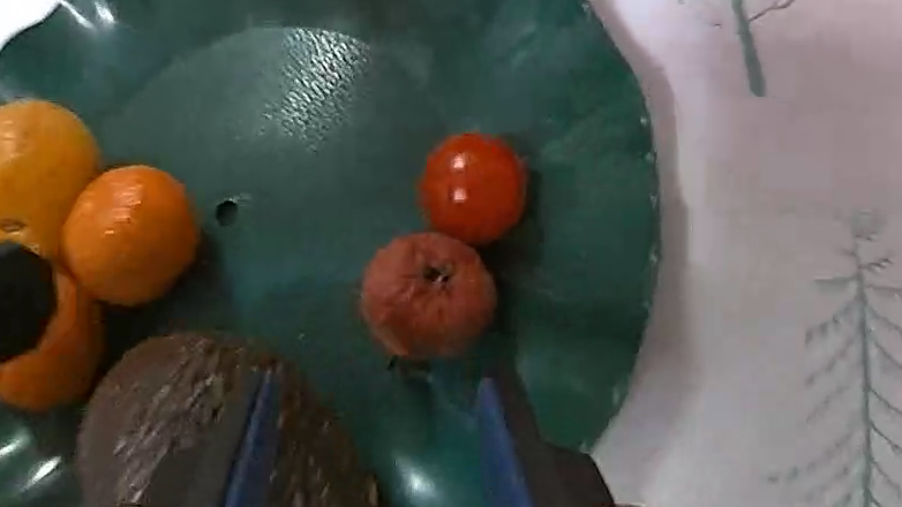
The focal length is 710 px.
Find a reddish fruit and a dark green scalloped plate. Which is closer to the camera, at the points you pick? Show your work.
Reddish fruit: at (471, 191), depth ≈ 17.0 cm
Dark green scalloped plate: at (285, 46), depth ≈ 22.5 cm
Compare the depths: 17.0 < 22.5
Answer: reddish fruit
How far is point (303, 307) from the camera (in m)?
0.194
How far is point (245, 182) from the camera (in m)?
0.213
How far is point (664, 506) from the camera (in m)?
0.156
